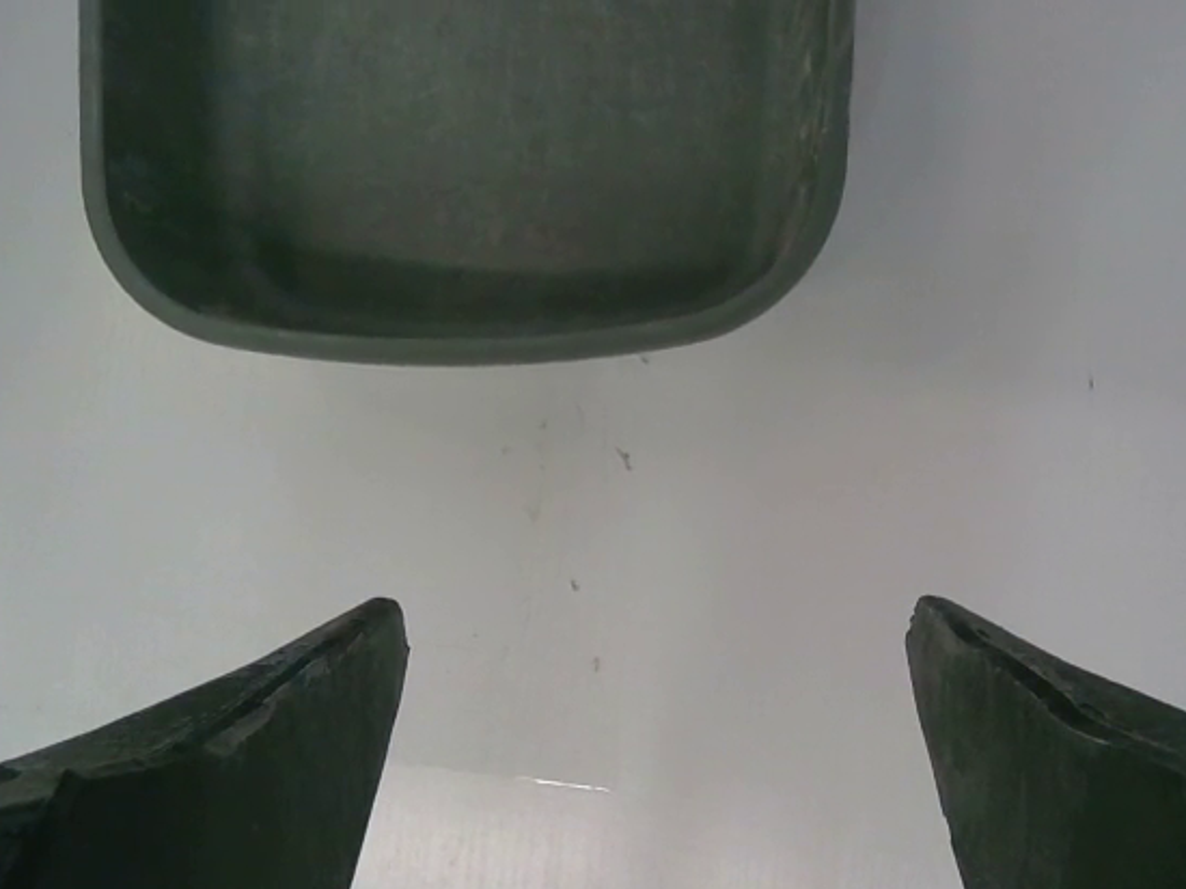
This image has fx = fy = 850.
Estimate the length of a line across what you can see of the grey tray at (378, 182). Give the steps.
Real size ≈ 24.9 cm
Edges: (85, 182), (842, 182)
Size in pixels = 842 - 85 = 757 px
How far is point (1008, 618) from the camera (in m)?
0.32
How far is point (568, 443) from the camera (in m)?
0.33
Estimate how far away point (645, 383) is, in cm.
32.8
